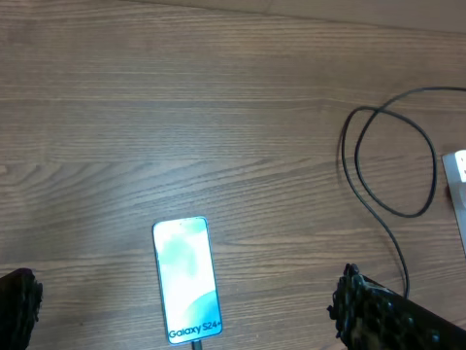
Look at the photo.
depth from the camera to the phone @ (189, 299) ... 41.4 cm
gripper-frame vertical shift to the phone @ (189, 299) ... down 25.7 cm
